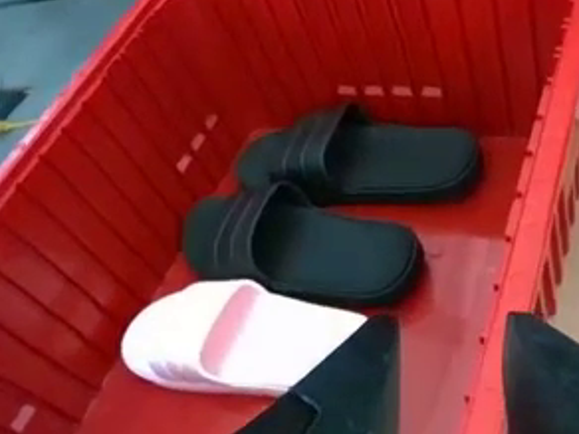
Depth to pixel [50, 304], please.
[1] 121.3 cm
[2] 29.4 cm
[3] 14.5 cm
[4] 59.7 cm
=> [4]
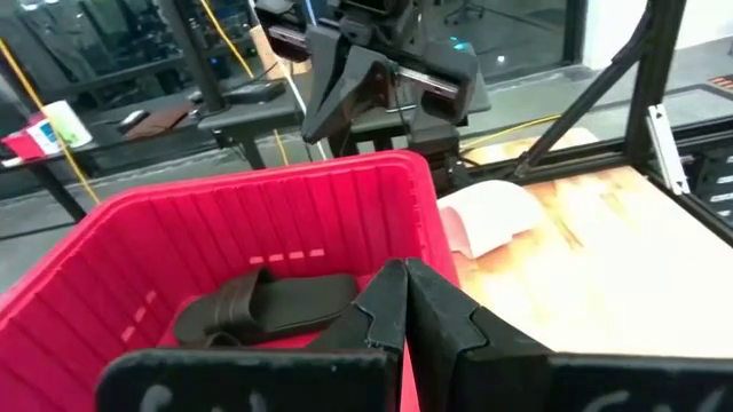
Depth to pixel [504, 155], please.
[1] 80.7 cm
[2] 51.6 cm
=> [1]
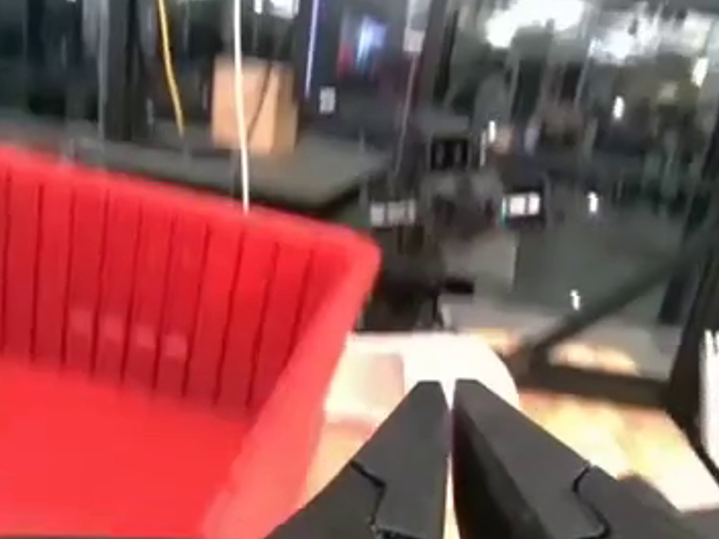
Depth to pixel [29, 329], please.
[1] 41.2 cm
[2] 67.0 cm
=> [2]
